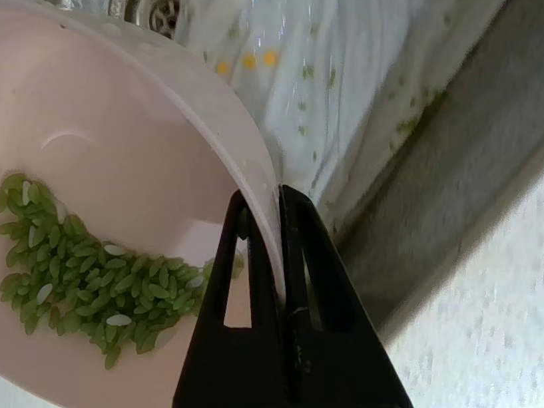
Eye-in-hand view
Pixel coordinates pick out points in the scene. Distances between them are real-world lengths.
* **est. distance the spot at pixel column 226, row 35 to the spot at pixel column 336, row 120:** 5.0 inches
* **foreground pick, the spot at pixel column 433, row 20 vs the spot at pixel column 287, row 161:** The spot at pixel column 433, row 20
* **lens-to-spot at pixel column 226, row 35 distance:** 15.5 inches
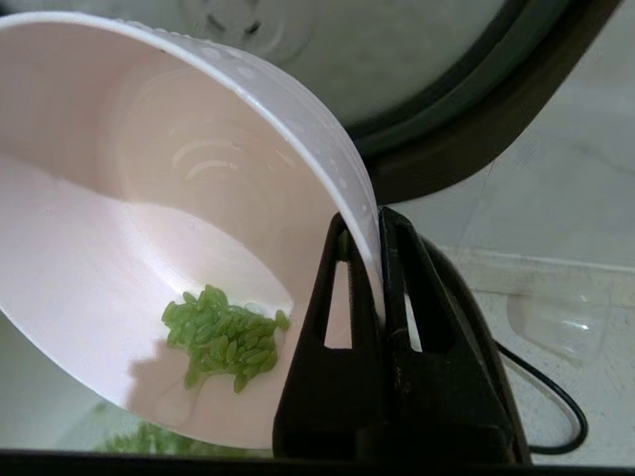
* **est. distance the spot at pixel column 172, row 273 to the spot at pixel column 135, row 129:** 2.6 inches
* **lens-to-spot at pixel column 172, row 174 distance:** 7.2 inches
